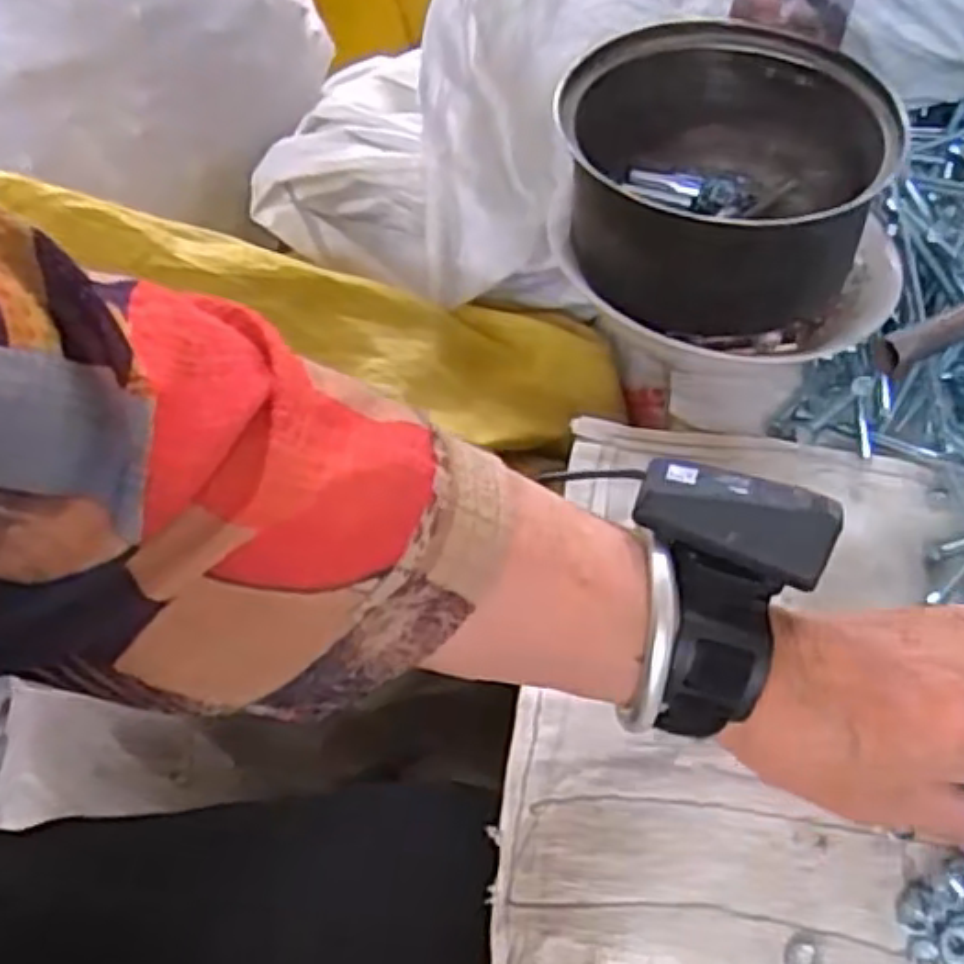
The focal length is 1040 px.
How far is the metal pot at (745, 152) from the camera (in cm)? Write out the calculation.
Edges: (560, 136), (909, 136)
Real size ≈ 18.6 cm
Apparent size = 909 - 560 = 349 px
Depth = focal length * real size / apparent size = 1040 * 18.6 / 349 = 55.4 cm
